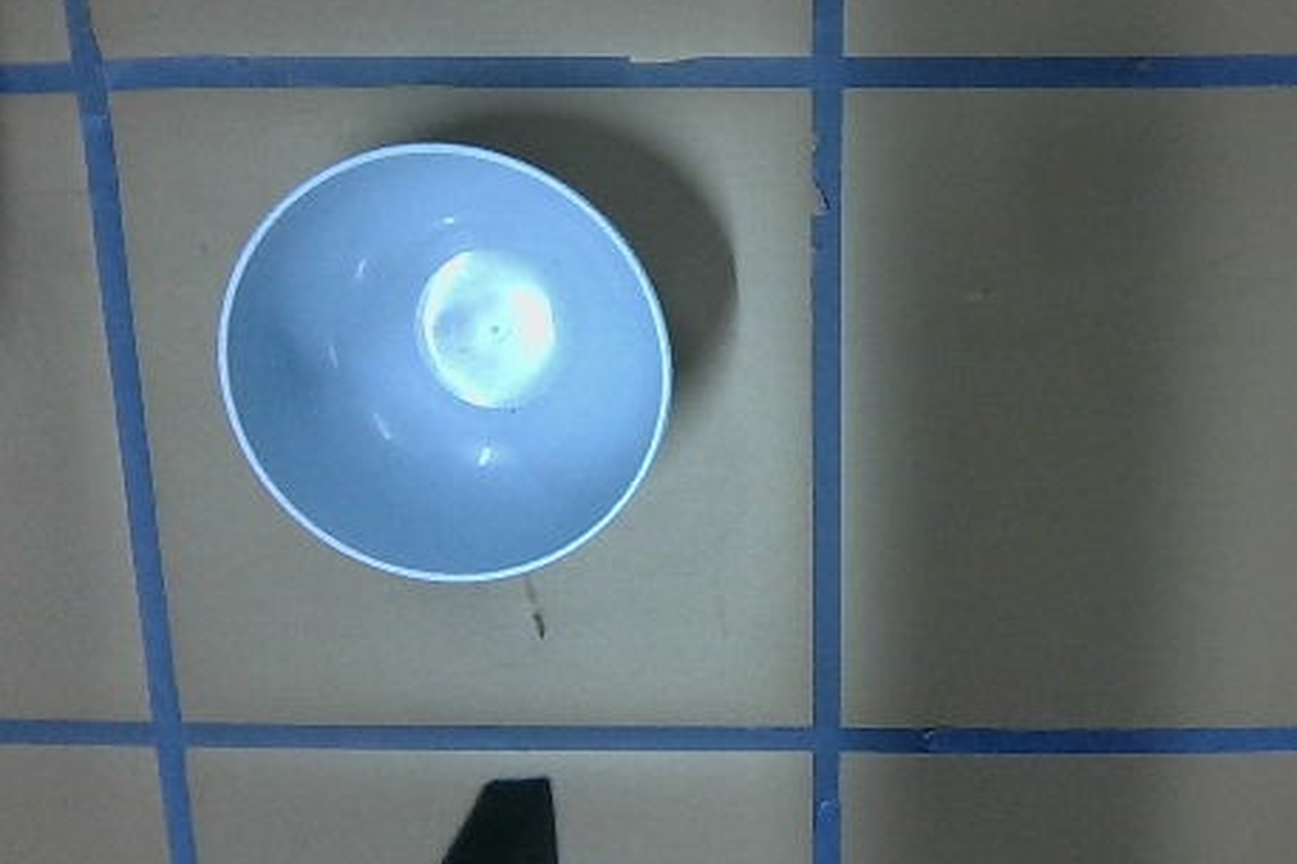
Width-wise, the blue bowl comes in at 13.4 cm.
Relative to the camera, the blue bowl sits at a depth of 44.8 cm.
